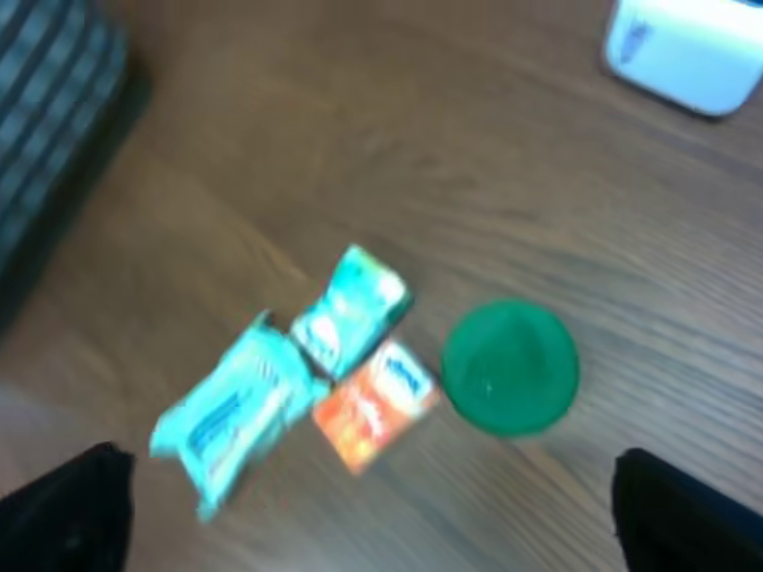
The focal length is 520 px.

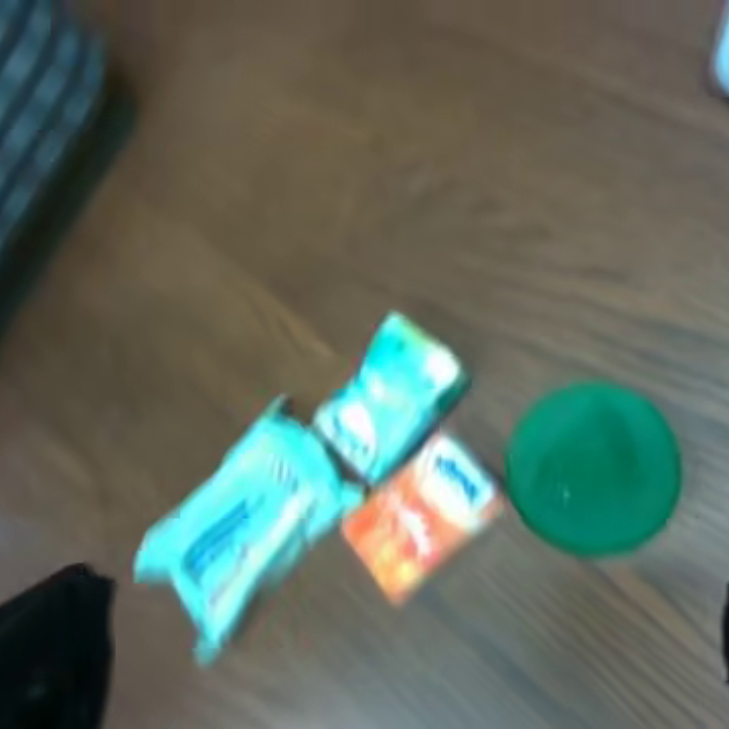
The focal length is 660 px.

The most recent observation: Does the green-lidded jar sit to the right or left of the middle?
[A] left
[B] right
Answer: [B]
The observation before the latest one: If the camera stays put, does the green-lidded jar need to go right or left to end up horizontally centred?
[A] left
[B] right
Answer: [A]
